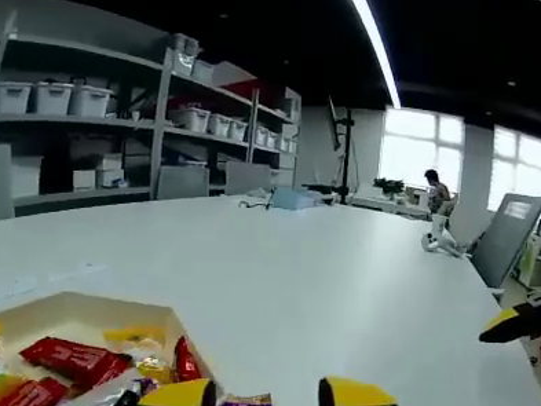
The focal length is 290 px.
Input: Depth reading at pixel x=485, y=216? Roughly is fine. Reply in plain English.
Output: From where the picture was taken, pixel x=485, y=216 is about 4.4 metres away.
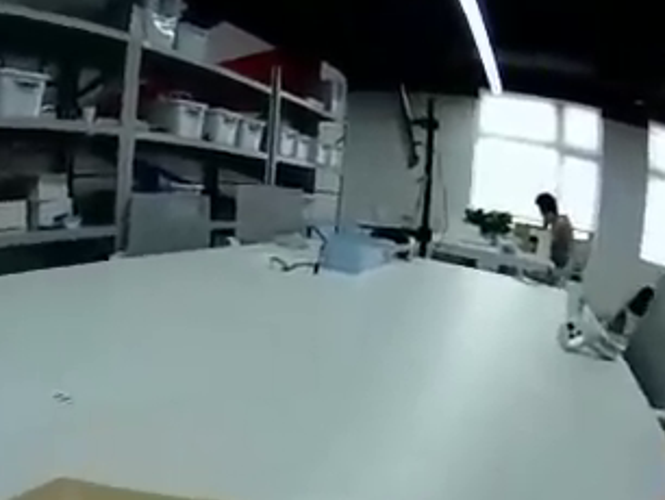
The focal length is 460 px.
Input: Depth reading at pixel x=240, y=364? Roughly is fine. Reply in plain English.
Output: From where the picture was taken, pixel x=240, y=364 is about 0.5 metres away.
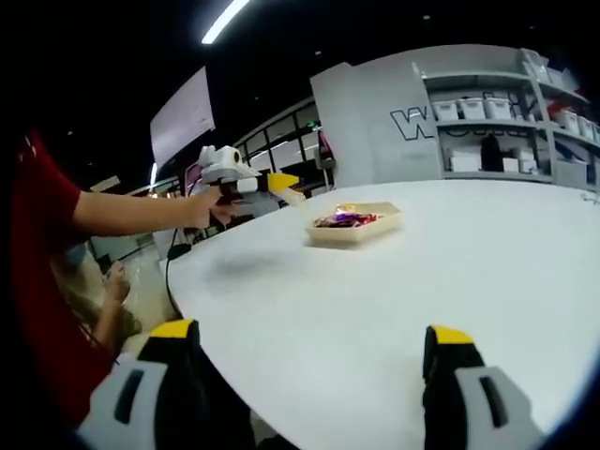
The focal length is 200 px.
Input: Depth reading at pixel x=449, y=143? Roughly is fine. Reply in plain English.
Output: From where the picture was taken, pixel x=449, y=143 is about 1.8 metres away.
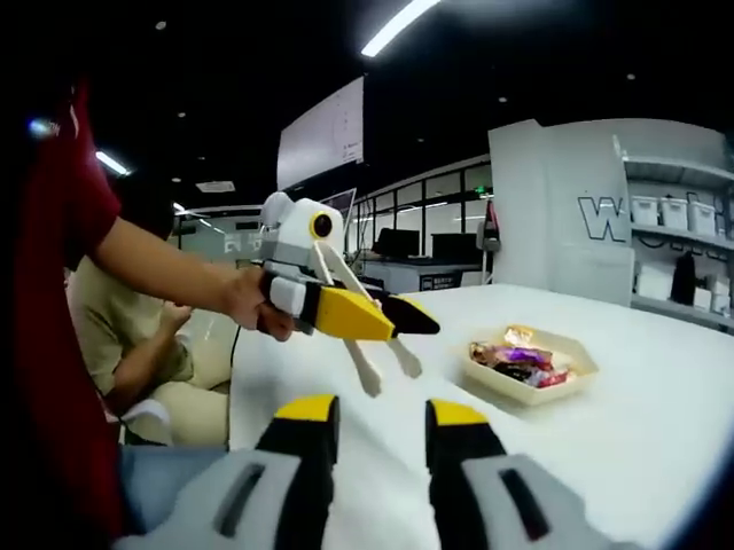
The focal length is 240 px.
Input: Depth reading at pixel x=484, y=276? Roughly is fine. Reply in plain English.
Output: From where the picture was taken, pixel x=484, y=276 is about 2.6 metres away.
